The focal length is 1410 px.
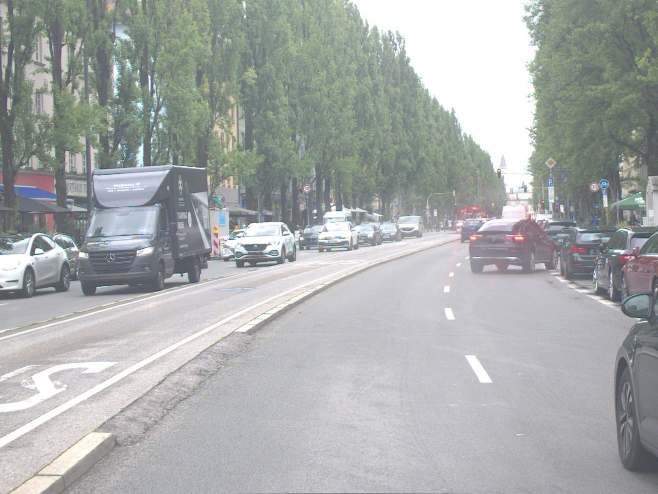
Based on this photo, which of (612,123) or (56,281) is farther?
(612,123)

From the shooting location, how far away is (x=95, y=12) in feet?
205

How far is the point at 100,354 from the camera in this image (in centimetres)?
1640

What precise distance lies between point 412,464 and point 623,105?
1996 inches

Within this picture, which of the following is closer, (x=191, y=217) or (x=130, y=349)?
(x=130, y=349)

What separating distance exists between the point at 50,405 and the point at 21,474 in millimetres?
3607

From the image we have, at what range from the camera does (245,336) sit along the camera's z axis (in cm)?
1829

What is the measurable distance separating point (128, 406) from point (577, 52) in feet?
192

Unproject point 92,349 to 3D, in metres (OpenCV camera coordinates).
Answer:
(-2.85, 1.23, 17.03)

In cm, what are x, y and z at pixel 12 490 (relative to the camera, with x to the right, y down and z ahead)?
(-169, 129, 757)

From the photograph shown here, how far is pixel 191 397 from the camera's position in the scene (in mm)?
12211

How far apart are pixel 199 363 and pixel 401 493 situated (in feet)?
22.4

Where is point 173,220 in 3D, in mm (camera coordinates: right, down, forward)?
(-3986, -665, 36246)

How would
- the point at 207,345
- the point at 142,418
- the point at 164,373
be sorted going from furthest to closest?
the point at 207,345 > the point at 164,373 > the point at 142,418

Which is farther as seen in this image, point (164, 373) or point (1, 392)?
point (164, 373)

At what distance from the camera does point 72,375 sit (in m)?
14.0

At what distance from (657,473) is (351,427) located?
10.1ft

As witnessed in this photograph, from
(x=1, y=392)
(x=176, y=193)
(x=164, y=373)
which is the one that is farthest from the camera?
(x=176, y=193)

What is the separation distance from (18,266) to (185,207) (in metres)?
4.60

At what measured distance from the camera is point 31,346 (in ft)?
60.7

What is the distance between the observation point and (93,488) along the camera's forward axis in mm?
8044

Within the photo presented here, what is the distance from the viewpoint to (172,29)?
77740 mm

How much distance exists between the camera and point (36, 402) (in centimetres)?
1184
